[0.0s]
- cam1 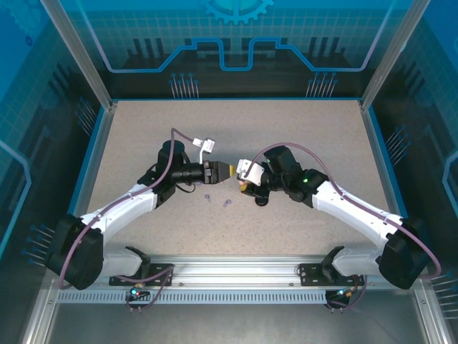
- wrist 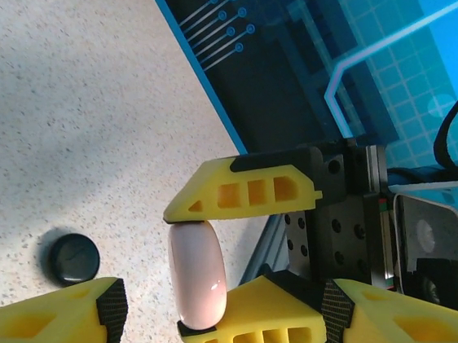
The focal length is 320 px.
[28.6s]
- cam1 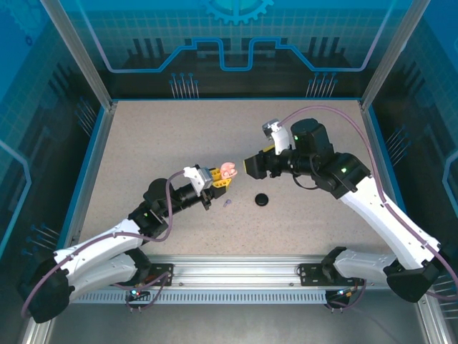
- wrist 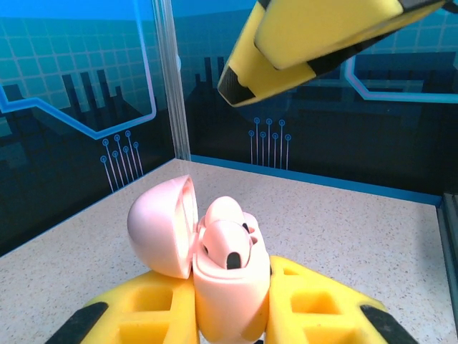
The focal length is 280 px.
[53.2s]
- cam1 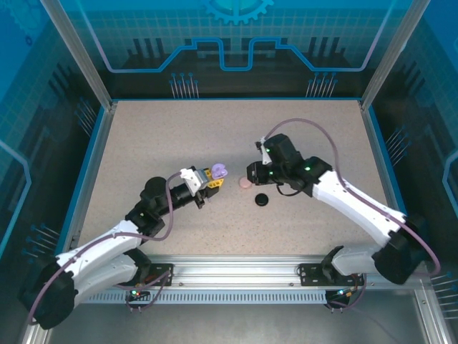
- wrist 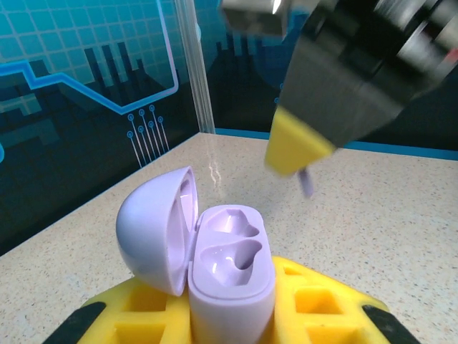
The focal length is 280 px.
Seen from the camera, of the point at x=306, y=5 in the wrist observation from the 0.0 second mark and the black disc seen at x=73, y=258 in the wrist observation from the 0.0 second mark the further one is the point at x=306, y=5 in the wrist observation from the 0.0 second mark.
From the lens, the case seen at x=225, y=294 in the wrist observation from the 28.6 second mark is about 72mm away.
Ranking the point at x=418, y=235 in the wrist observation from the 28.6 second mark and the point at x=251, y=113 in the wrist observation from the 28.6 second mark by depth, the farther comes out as the point at x=251, y=113 in the wrist observation from the 28.6 second mark.
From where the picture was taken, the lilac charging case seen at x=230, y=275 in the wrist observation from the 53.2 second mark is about 67mm away.
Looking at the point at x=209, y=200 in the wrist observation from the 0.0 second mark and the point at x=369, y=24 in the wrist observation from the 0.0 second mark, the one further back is the point at x=369, y=24 in the wrist observation from the 0.0 second mark.
